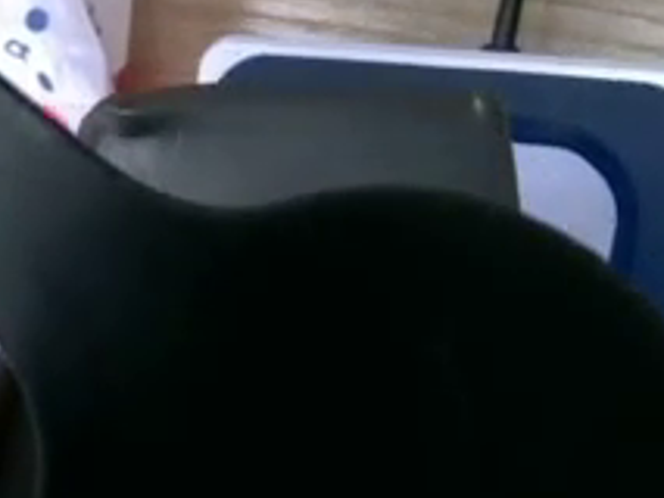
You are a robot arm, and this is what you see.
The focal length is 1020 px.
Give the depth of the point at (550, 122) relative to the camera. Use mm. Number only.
193

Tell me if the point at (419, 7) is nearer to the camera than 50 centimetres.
Yes.

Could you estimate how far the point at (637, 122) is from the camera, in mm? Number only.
189

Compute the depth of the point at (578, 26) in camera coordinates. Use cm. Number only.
24.8

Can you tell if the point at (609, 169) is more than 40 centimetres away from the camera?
No.

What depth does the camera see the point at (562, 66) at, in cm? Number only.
19.6

